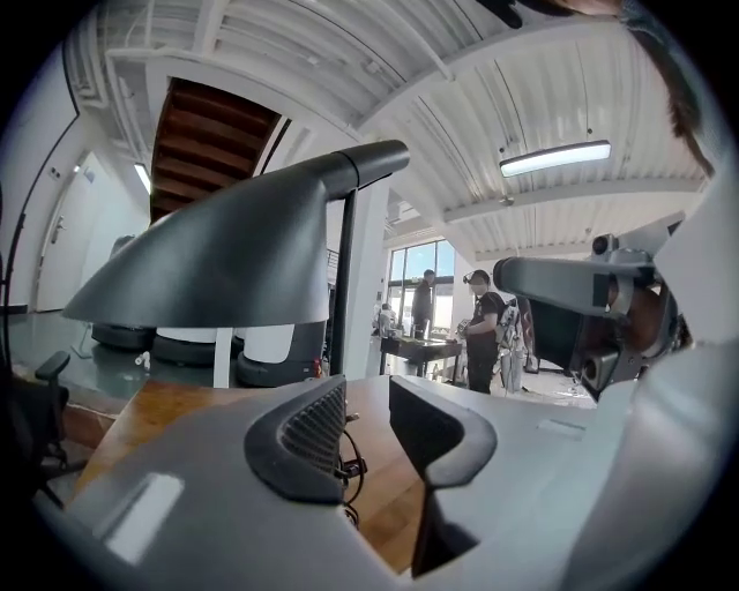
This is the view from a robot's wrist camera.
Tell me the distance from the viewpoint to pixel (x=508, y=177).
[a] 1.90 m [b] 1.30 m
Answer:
b
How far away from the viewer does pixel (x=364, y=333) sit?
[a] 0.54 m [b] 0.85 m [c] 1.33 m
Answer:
c
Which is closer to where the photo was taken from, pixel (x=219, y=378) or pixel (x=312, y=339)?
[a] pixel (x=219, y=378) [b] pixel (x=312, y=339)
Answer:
a
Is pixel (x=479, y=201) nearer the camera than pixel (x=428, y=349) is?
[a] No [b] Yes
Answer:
a
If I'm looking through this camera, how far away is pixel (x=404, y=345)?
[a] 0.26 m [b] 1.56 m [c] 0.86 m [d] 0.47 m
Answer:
b
